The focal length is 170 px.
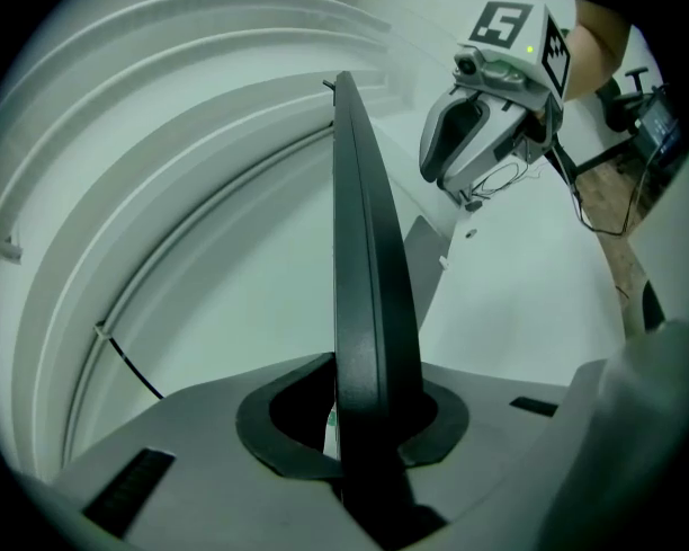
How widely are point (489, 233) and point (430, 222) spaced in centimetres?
68.1

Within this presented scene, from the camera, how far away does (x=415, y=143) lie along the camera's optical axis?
0.956m

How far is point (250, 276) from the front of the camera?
637 mm

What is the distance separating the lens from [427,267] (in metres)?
0.643

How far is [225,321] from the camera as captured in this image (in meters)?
0.576

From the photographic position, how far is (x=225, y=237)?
2.025 feet

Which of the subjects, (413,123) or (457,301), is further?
(413,123)

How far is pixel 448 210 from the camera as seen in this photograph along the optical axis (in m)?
1.045

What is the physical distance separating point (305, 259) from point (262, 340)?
0.383 m

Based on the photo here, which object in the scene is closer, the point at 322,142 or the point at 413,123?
the point at 322,142

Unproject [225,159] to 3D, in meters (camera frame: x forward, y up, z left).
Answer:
(0.525, 0.470, 0.485)

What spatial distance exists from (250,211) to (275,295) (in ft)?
1.284

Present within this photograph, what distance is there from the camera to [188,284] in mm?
534

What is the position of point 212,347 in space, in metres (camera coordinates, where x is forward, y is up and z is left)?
(0.539, -0.284, 0.515)

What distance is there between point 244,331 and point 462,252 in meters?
0.952

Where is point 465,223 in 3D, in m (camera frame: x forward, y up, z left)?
(0.741, 0.263, -0.620)

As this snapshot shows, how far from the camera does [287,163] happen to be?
0.773 meters

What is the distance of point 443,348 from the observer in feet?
1.461

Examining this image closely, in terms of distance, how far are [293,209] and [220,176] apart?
0.358m

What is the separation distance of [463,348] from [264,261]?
76.0 centimetres

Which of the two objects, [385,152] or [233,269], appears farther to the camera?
[385,152]

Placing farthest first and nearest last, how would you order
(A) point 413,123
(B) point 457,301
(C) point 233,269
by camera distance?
(A) point 413,123 > (C) point 233,269 > (B) point 457,301

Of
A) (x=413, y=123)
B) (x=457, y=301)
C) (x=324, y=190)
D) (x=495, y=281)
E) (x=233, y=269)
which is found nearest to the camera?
(x=495, y=281)
